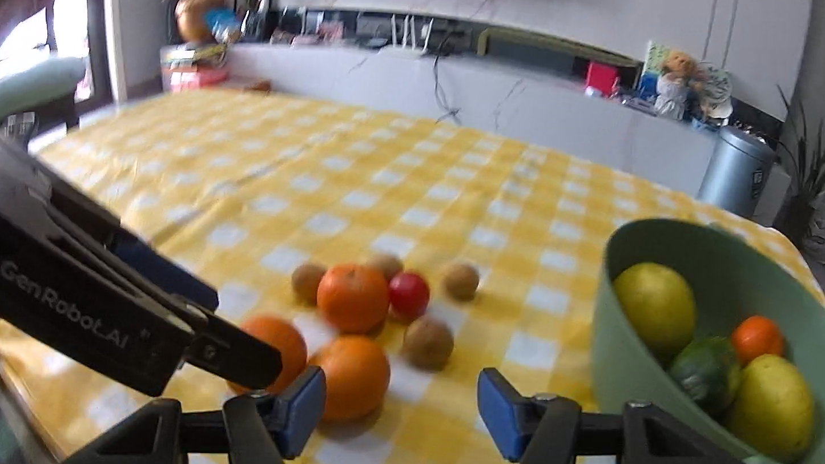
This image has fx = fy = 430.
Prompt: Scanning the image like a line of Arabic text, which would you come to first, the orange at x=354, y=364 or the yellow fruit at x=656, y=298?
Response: the yellow fruit

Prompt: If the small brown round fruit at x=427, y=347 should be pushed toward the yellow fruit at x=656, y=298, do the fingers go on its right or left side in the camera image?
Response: left

